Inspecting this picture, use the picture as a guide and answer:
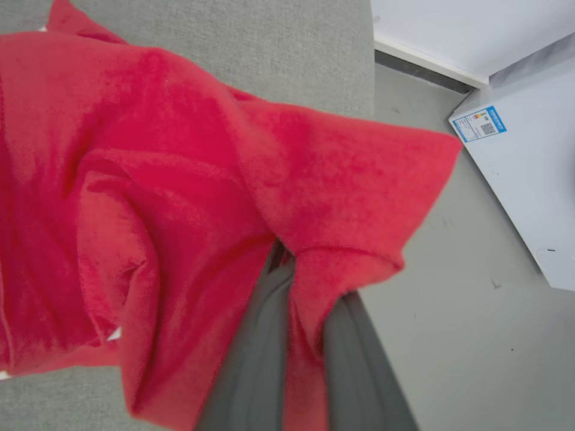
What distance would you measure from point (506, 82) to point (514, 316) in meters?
0.677

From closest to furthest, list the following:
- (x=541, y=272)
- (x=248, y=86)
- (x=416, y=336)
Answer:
1. (x=248, y=86)
2. (x=416, y=336)
3. (x=541, y=272)

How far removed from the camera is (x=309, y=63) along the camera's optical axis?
0.707 feet

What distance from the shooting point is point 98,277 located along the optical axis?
133 millimetres

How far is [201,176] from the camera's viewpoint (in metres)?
0.131

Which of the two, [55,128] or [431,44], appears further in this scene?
[431,44]

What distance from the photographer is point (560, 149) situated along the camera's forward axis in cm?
62.8

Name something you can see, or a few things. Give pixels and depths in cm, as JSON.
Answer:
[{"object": "garment", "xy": [117, 197], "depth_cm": 13.2}, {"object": "white washing machine", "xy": [566, 180], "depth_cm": 66.9}, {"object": "pale floor", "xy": [458, 312], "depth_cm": 77.7}]

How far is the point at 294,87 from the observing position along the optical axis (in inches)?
8.22

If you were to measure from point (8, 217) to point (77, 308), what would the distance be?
0.174ft

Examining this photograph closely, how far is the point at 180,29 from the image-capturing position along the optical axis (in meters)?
0.180

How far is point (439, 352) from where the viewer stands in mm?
738

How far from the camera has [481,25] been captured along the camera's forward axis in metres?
0.539

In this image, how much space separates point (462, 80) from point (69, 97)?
2.757ft

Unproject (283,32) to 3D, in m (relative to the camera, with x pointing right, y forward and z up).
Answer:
(-0.003, 0.209, 0.132)

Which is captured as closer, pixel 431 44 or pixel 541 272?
pixel 431 44

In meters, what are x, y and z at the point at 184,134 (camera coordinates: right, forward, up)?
(-0.045, 0.131, 0.036)

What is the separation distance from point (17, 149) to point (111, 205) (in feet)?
0.172
